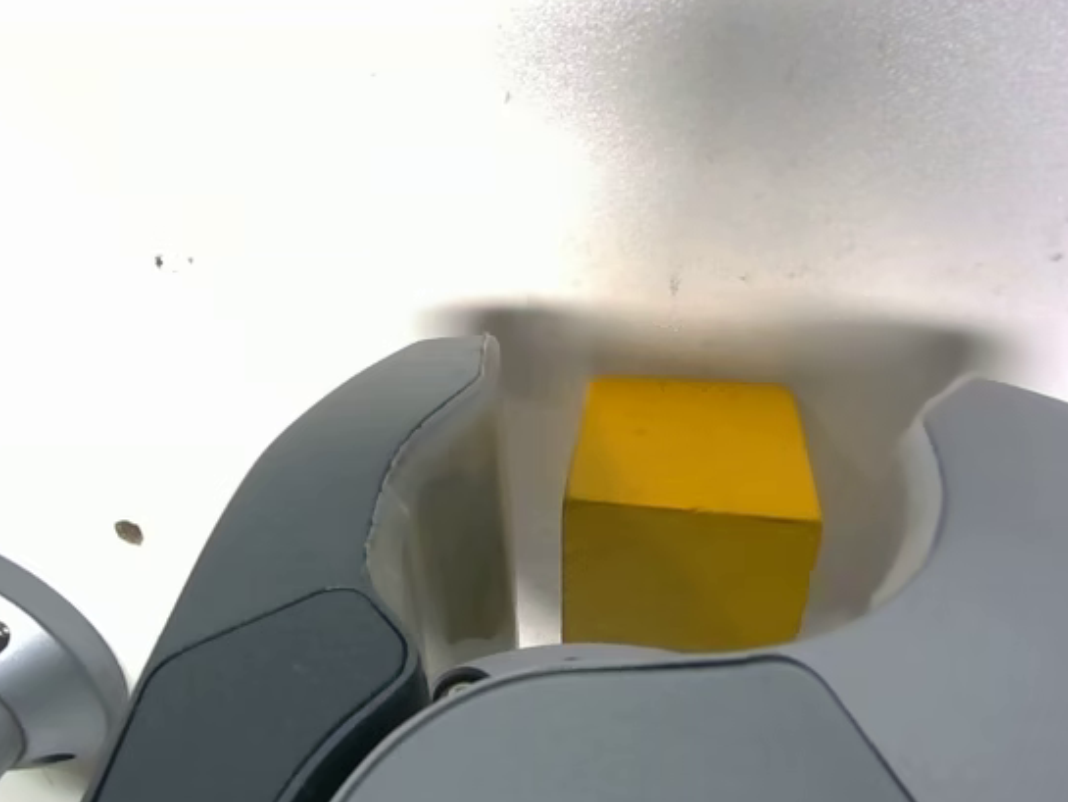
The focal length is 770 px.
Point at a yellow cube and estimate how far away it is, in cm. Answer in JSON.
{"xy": [694, 520], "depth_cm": 11.9}
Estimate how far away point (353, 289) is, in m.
0.156
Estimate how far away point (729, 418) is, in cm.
13.9
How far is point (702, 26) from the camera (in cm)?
11.8
